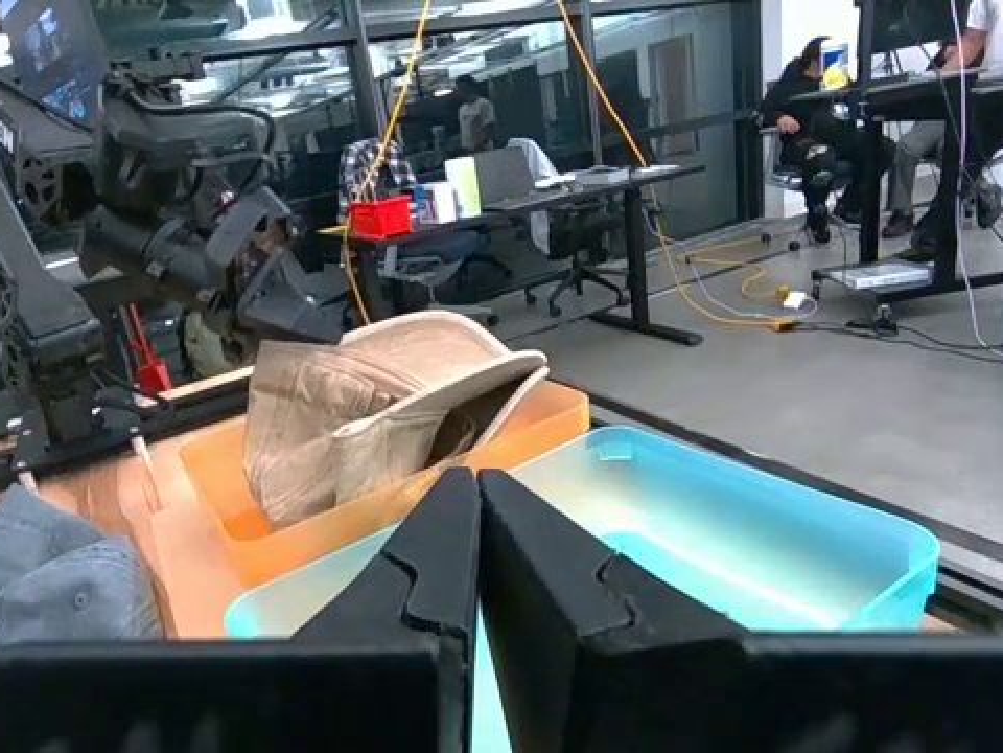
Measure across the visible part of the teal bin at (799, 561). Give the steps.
Real size ≈ 20.5 cm
Opposite edges: (518, 468), (923, 606)
Size in pixels = √((923 − 518)² + (606 − 468)²) = 428 px
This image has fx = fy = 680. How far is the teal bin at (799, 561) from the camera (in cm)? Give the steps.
Depth = focal length × real size / size in pixels = 680 × 20.5 / 428 = 32.6 cm
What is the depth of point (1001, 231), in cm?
319.3
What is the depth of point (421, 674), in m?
0.035
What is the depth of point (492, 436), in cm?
44.0
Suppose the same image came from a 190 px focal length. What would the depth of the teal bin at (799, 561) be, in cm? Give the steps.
Depth = focal length × real size / size in pixels = 190 × 20.5 / 428 = 9.1 cm
